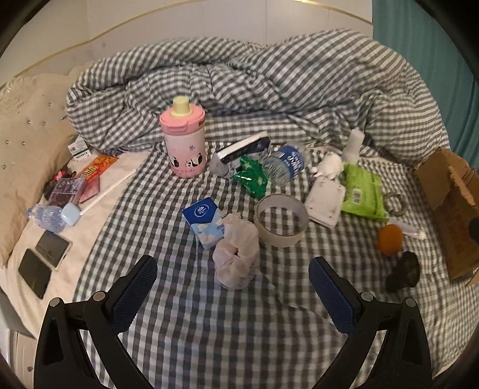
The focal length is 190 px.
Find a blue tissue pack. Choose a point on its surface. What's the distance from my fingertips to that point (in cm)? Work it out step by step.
Where the fingertips would meet: at (232, 253), depth ≈ 13.1 cm
Blue tissue pack: at (203, 216), depth ≈ 27.5 cm
Forward = object depth − fingertip depth = 27.5 − 13.1 = 14.4 cm
Right of the fingertips ≈ -4.3 cm
Down from the fingertips ≈ -1.7 cm
Total distance = √(forward² + right² + down²) = √(14.4² + (-4.3)² + (-1.7)²) = 15.1 cm
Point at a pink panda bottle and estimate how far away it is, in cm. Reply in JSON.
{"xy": [182, 122], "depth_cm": 27.8}
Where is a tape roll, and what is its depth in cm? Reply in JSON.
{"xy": [280, 200], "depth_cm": 30.0}
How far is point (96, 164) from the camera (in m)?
0.435
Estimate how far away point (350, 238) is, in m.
0.257
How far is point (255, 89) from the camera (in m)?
0.320
